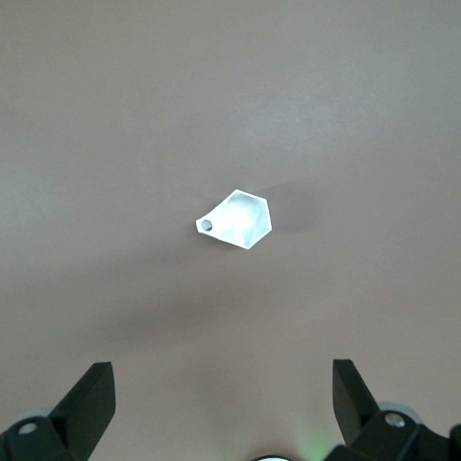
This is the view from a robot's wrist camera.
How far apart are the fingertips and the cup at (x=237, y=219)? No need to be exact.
17 inches

